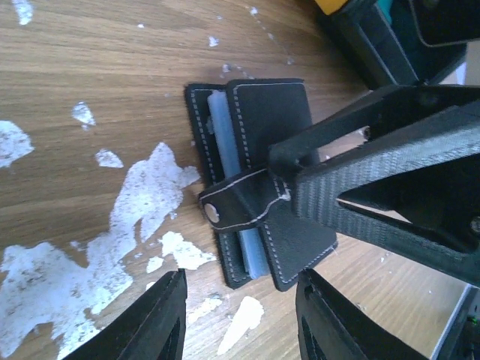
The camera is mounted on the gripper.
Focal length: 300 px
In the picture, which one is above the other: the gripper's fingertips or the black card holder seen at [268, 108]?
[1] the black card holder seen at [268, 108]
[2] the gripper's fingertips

[1] the black card holder seen at [268, 108]

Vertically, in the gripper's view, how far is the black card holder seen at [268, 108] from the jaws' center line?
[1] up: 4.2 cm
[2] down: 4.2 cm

[1] up: 4.2 cm

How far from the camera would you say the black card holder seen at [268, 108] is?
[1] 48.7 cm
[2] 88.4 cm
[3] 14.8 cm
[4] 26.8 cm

[3] 14.8 cm

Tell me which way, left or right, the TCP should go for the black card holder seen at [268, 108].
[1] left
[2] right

[2] right

